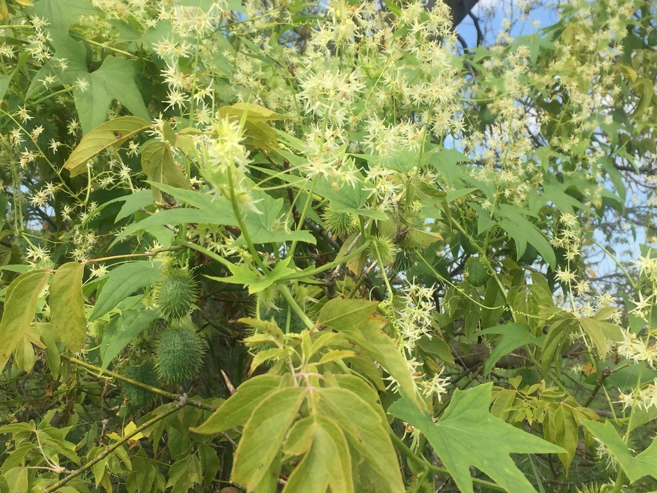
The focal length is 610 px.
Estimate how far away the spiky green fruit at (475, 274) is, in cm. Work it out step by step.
Edge pixels: (476, 257), (476, 287)
Real span: about 3.3 cm
Span in pixels = 287 - 257 = 30 px
Distance = focal length * real span / span in pixels = 610 * 3.3 / 30 = 67.1 cm
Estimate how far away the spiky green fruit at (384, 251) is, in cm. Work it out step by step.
Edge pixels: (383, 236), (384, 266)
Real span: about 2.0 cm
Span in pixels = sqrt((384 - 383)^2 + (266 - 236)^2) = 30 px
Distance = focal length * real span / span in pixels = 610 * 2.0 / 30 = 40.7 cm
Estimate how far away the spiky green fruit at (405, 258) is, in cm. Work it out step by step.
Edge pixels: (394, 260), (418, 260)
Real span: about 1.9 cm
Span in pixels = 418 - 394 = 24 px
Distance = focal length * real span / span in pixels = 610 * 1.9 / 24 = 48.3 cm
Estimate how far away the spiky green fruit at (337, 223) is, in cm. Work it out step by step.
Edge pixels: (323, 222), (356, 222)
Real span: about 2.4 cm
Span in pixels = 356 - 323 = 33 px
Distance = focal length * real span / span in pixels = 610 * 2.4 / 33 = 44.4 cm
